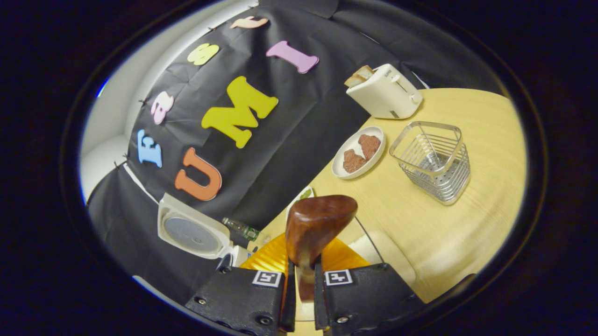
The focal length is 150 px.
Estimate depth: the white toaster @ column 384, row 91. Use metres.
0.285 m
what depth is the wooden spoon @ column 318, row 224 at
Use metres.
0.061 m
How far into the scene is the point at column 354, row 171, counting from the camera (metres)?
0.416 m
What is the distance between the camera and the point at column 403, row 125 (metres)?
0.353 m
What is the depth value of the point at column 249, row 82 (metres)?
0.633 m
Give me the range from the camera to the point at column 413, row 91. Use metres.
0.260 m
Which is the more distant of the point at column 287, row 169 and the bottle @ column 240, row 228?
the point at column 287, row 169
